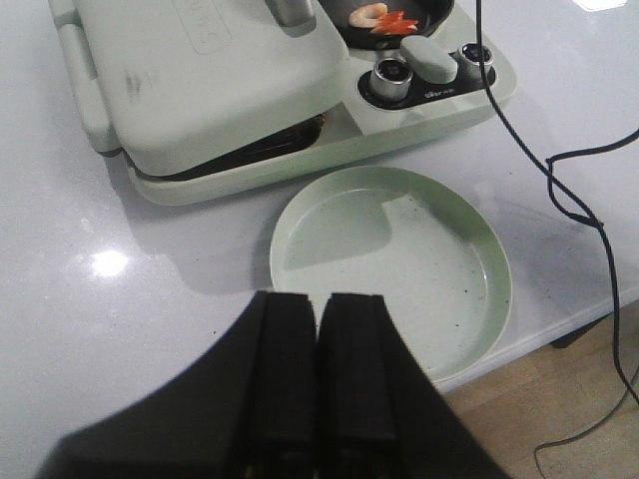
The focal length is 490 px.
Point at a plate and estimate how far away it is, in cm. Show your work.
Location: (369, 230)
Opposite edges: (291, 201), (507, 322)
Apparent span = √((507 - 291)² + (322 - 201)²) = 248 px
Physical span ≈ 18.7 cm
Depth = focal length · physical span / apparent span = 490 · 18.7 / 248 = 36.9 cm
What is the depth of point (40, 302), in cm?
34.7
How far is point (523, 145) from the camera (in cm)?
47.6
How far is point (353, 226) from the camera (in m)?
0.406
